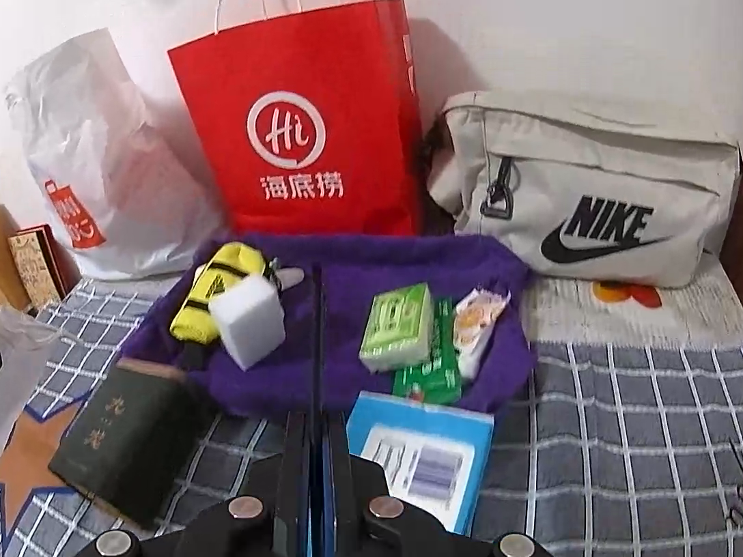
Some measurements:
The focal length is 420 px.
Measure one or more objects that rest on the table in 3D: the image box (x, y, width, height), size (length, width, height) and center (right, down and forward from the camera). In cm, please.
dark green box: [48, 359, 166, 169]; [11.8, 7.6, 6.1]; [-18.2, 12.7, 27.1] cm

